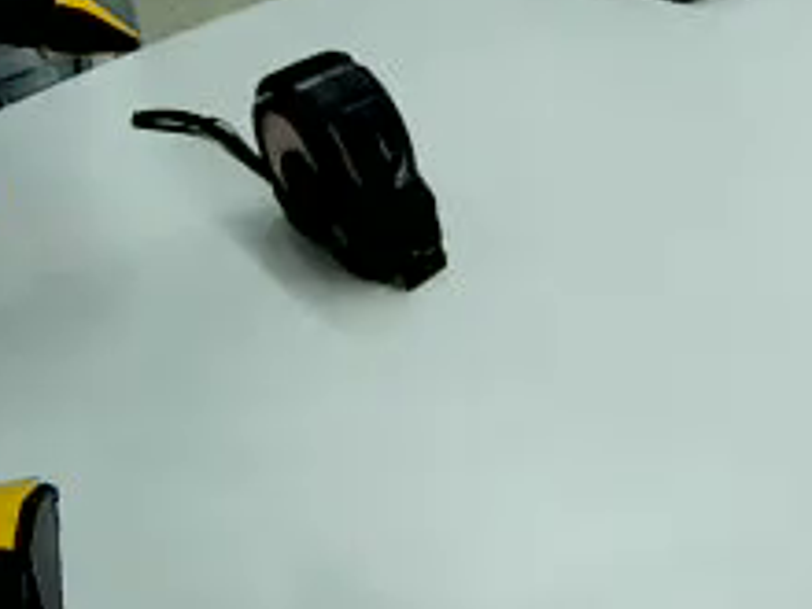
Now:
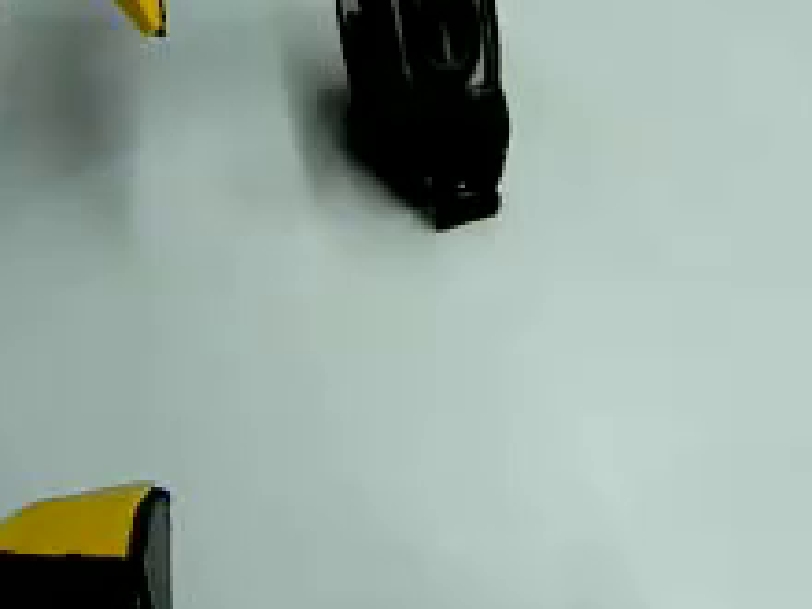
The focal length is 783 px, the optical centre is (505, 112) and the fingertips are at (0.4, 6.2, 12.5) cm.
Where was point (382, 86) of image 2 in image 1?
[337, 195]
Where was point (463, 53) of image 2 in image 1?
[395, 151]
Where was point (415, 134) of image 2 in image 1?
[378, 219]
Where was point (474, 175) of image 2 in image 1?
[423, 241]
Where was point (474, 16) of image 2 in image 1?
[393, 122]
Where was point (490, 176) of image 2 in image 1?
[435, 239]
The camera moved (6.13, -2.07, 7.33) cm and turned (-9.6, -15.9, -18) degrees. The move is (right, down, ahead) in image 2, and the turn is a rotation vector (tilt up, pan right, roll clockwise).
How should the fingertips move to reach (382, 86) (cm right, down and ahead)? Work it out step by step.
In image 1: (337, 195)
Lens distortion: small
Without the rotation = (337, 195) rotated by (9.6, 15.9, 18) degrees = (557, 43)
Disparity in x = 557 - 382 = 175 px
Pixels from centre = 557 - 505 = 52 px
Depth = (focal length × move right - pixels from centre × move ahead) / disparity = (783 × 6.13 - 52 × 7.33) / 175 = (4799.79 - 381.16) / 175 = 4418.63 / 175 = 25.2 cm
Right of the camera = (x - centre x) × depth / focal length = (382 - 505) × 25.2 / 783 = -4.0 cm
Down from the camera = (y - centre y) × depth / focal length = (86 - 112) × 25.2 / 783 = -0.8 cm
Offset = (right, down, depth) - fingertips = (-4.0, -0.8, 25.2) - (0.4, 6.2, 12.5) = (-4.4, -7.0, 12.7) cm
Is that point where the fingertips would close? no
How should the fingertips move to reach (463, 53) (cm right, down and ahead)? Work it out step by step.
In image 1: (395, 151)
Lens distortion: small
Without the rotation = (395, 151) rotated by (9.6, 15.9, 18) degrees = (625, 19)
Disparity in x = 625 - 463 = 162 px
Pixels from centre = 625 - 505 = 120 px
Depth = (focal length × move right - pixels from centre × move ahead) / disparity = (783 × 6.13 - 120 × 7.33) / 162 = (4799.79 - 879.6) / 162 = 3920.19 / 162 = 24.2 cm
Right of the camera = (x - centre x) × depth / focal length = (463 - 505) × 24.2 / 783 = -1.3 cm
Down from the camera = (y - centre y) × depth / focal length = (53 - 112) × 24.2 / 783 = -1.8 cm
Offset = (right, down, depth) - fingertips = (-1.3, -1.8, 24.2) - (0.4, 6.2, 12.5) = (-1.7, -8.0, 11.7) cm
Is that point where the fingertips would close? no
